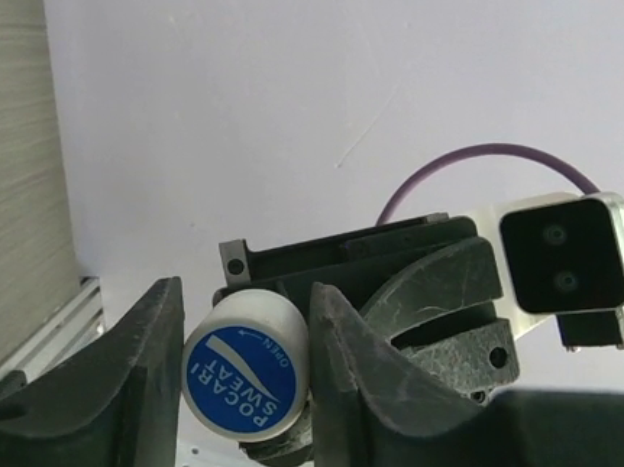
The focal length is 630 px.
(1) What is the depth value of the white cap seen at (245, 365)? In cm, please. Tell me briefly.
Solution: About 13.3cm.
(2) Quick one: the spot at (365, 450) nearer the lens than the spot at (407, 242)? Answer yes or no.
Solution: yes
(3) The spot at (440, 181) — depth? In cm, please. Tell me briefly.
Solution: About 70.2cm.
(4) Not the pixel distance, the real one: how far is the spot at (60, 81) from the spot at (440, 181)? In cm, please. Tell me briefly.
Solution: Best guess: 44.1cm.
(5) Could you estimate how far the spot at (60, 81) is from the camera? In cm, please. Answer in a sentence.
Solution: Its depth is about 68.0cm.
(6) Could you estimate how far the spot at (521, 29) is from the camera? In cm, please. Tell me briefly.
Solution: 65.7cm, roughly.
